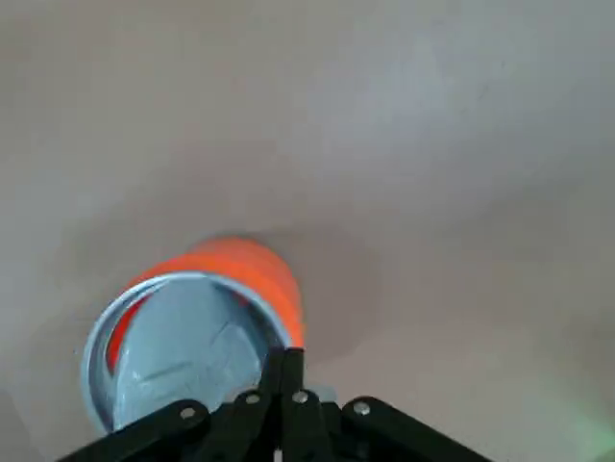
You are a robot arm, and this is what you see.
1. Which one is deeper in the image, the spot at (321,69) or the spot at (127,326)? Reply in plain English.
It's the spot at (321,69).
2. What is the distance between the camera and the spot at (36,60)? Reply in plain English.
Roughly 17.5 in.
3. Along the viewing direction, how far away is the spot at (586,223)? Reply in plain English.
The spot at (586,223) sits about 19.6 in away.
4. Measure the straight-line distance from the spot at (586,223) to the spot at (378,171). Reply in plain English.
Estimated: 11.6 in.
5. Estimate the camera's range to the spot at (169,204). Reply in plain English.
It's roughly 18.4 in from the lens.
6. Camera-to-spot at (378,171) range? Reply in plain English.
Its depth is about 18.8 in.
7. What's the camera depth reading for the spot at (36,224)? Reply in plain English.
The spot at (36,224) sits about 18.1 in away.
